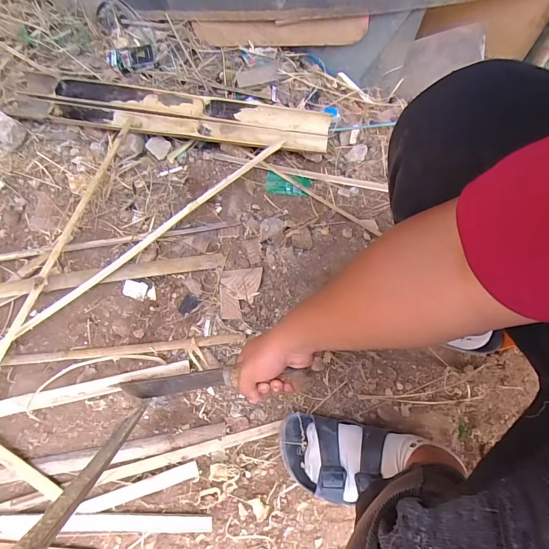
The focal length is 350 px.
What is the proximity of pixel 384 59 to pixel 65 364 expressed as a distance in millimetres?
1019

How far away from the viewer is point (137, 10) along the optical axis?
0.992m

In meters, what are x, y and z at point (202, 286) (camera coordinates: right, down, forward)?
(-0.141, 0.023, 0.682)

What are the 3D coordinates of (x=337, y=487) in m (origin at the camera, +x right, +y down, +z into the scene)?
(0.089, 0.303, 0.493)

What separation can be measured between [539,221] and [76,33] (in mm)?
1210

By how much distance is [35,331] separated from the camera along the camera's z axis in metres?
0.677

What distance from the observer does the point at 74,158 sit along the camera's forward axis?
830 mm

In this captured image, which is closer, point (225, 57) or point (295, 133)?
point (295, 133)

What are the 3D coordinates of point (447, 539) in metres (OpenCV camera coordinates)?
(0.103, 0.157, 0.207)

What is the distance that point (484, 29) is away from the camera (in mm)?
803

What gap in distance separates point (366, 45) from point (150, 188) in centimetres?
62.4

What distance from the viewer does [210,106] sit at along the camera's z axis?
2.652 ft

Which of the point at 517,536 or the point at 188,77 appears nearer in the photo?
the point at 517,536

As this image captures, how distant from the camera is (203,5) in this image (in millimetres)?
882

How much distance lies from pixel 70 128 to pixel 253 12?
1.710ft

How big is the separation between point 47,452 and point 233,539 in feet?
1.095

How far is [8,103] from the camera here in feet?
2.876

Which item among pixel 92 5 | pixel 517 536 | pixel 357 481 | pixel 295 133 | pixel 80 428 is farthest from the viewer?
pixel 92 5

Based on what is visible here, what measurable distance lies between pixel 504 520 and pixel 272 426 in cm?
39.6

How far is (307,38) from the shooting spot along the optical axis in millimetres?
837

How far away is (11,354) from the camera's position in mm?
651

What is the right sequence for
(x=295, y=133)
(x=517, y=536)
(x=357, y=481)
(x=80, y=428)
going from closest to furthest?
(x=517, y=536), (x=357, y=481), (x=80, y=428), (x=295, y=133)

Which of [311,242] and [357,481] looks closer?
[357,481]
